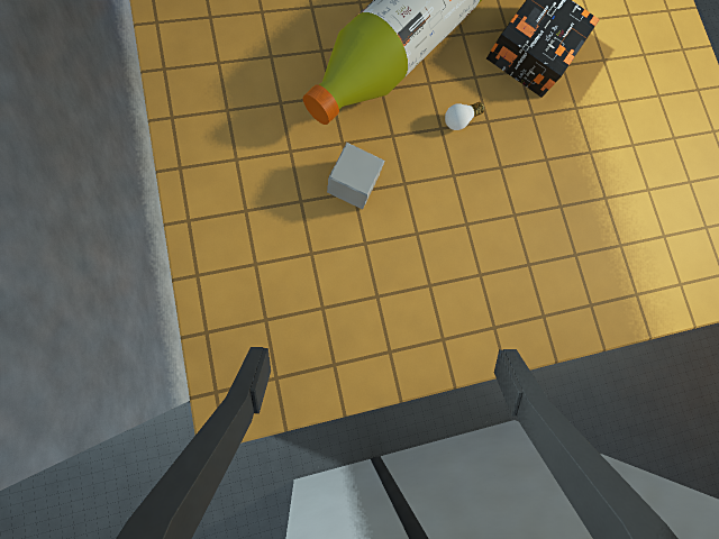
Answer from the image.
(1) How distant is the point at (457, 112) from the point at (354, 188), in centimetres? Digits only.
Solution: 13
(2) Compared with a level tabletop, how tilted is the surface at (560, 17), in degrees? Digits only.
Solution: 0
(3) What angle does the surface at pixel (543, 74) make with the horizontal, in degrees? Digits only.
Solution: 90
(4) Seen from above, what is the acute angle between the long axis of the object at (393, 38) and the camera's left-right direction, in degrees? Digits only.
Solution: 49
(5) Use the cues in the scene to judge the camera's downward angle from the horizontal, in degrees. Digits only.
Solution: 78
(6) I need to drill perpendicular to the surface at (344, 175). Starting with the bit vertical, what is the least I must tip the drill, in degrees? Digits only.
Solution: 1
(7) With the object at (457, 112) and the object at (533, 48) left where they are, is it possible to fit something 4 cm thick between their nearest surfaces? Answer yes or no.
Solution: yes
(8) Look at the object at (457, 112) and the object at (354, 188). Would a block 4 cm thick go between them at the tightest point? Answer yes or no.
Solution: yes
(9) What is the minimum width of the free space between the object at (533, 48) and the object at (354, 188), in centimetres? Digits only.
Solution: 17
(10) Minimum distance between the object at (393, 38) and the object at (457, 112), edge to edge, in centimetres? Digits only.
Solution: 5
